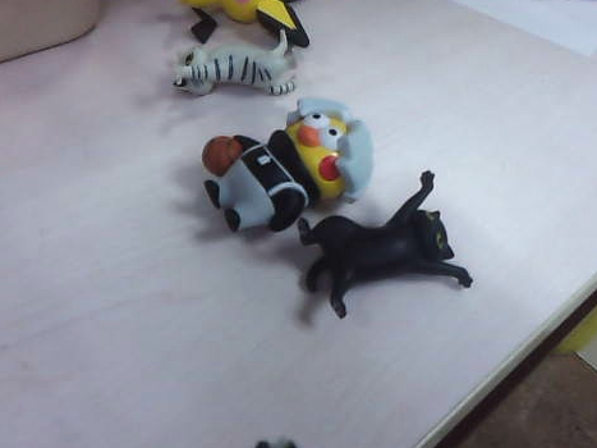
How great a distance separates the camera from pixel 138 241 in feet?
0.697

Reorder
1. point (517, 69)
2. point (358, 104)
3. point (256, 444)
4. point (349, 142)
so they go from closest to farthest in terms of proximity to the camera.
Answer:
1. point (256, 444)
2. point (349, 142)
3. point (358, 104)
4. point (517, 69)

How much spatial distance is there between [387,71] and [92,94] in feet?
0.449

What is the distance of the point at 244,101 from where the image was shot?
0.265m

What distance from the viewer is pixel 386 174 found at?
0.237 meters

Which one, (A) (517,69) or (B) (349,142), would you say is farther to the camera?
(A) (517,69)

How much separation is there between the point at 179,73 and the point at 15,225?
0.296 ft

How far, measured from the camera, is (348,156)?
20.2cm

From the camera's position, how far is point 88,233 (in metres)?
0.214

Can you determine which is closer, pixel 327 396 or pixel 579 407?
pixel 327 396

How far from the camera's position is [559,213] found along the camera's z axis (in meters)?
0.225

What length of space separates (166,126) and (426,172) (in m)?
0.112

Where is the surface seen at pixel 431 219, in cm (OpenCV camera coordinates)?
(4.6, -0.2, 19.9)

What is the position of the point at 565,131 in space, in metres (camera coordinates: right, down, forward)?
(0.121, -0.042, 0.258)

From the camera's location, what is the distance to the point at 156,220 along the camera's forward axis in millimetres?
218

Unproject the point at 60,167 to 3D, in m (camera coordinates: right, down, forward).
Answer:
(-0.093, -0.022, 0.235)

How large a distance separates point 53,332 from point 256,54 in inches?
5.59

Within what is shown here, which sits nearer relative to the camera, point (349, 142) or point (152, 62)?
point (349, 142)

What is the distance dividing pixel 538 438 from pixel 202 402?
88.6 cm

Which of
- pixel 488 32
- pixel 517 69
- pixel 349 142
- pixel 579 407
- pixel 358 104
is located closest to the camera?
pixel 349 142

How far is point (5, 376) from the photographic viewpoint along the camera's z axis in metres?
0.178

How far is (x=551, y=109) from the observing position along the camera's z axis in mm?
268

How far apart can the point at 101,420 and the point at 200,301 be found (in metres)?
0.046
